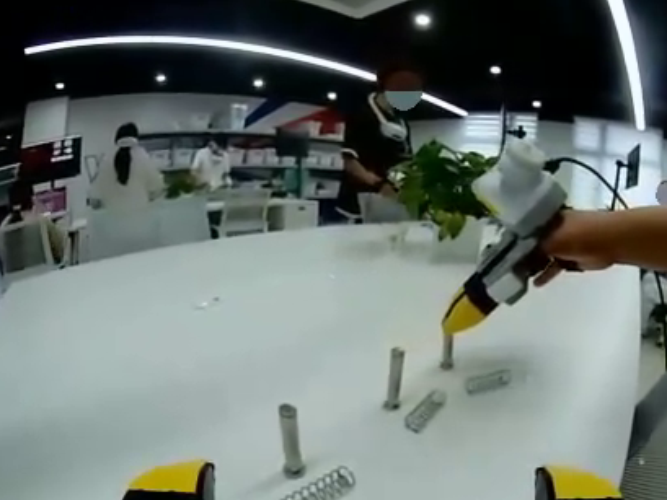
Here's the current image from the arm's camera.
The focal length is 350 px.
Query: Which one is deeper in the image, the spot at (323, 83) or the spot at (514, 93)?
Result: The spot at (323, 83)
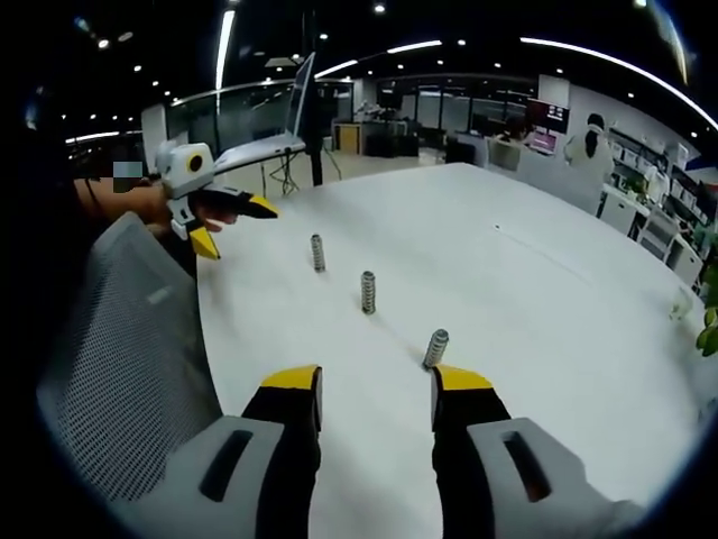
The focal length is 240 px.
Query: Which one is deeper in the image, the spot at (330, 346) or the spot at (285, 243)?
Result: The spot at (285, 243)
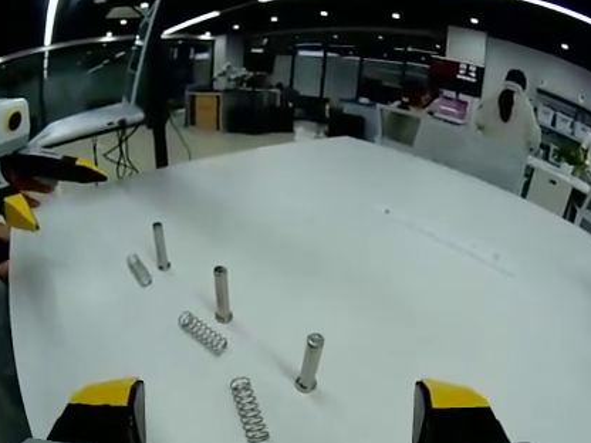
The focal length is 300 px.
Query: Which one is deeper in the image, the spot at (250, 382) or the spot at (144, 188)?
Result: The spot at (144, 188)
